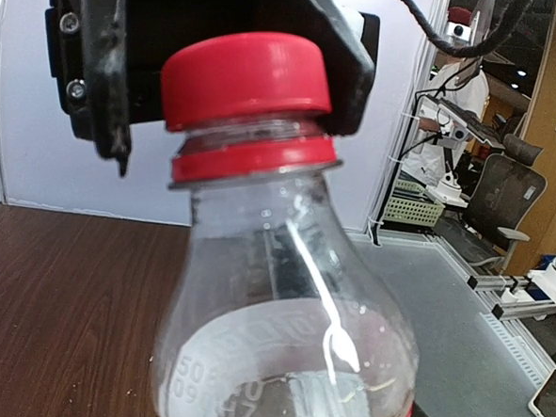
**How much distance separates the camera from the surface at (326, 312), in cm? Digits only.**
5.6

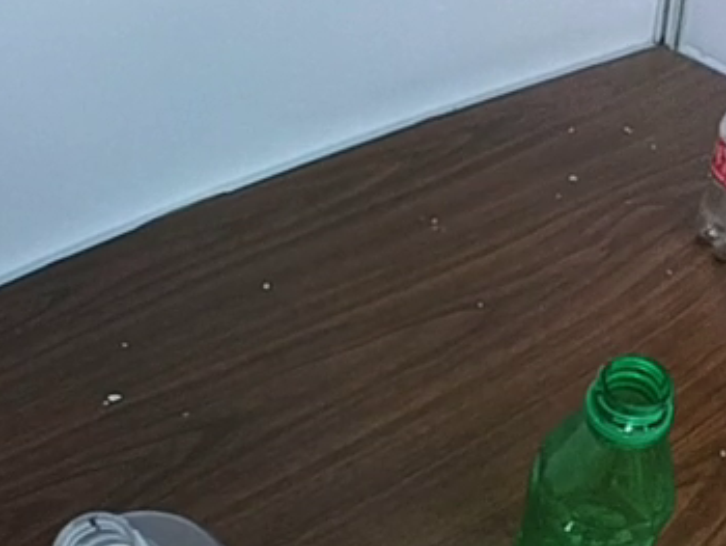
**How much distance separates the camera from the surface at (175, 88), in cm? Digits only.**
55.9

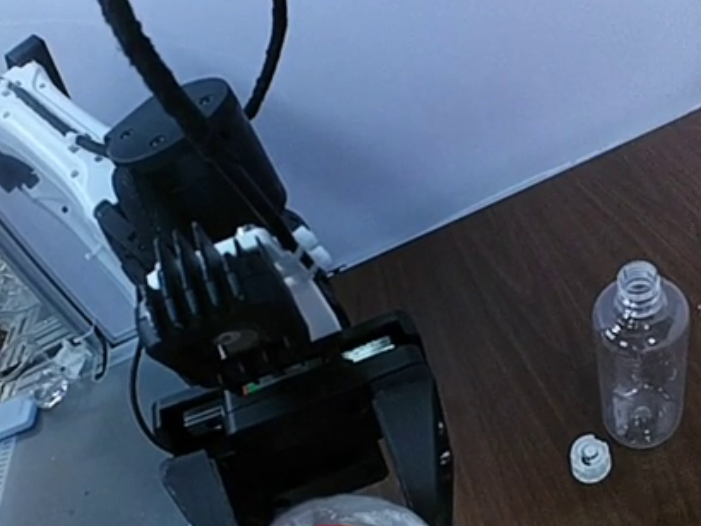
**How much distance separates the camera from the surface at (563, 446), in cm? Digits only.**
44.9

